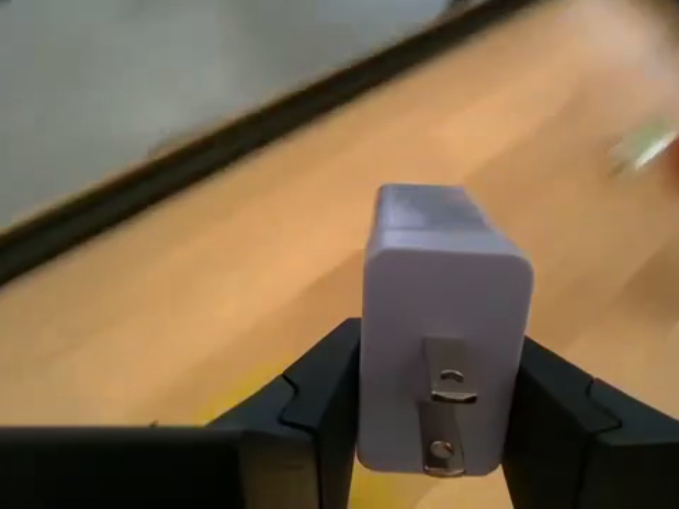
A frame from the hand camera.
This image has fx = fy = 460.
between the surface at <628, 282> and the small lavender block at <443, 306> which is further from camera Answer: the surface at <628, 282>
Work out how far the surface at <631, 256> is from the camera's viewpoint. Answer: approximately 13.4 inches
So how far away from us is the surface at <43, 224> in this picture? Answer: approximately 10.7 inches
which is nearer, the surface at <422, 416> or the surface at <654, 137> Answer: the surface at <422, 416>
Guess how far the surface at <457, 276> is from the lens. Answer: approximately 2.9 inches
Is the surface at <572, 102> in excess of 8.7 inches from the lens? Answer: yep
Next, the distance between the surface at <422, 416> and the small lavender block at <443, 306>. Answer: approximately 0.8 inches
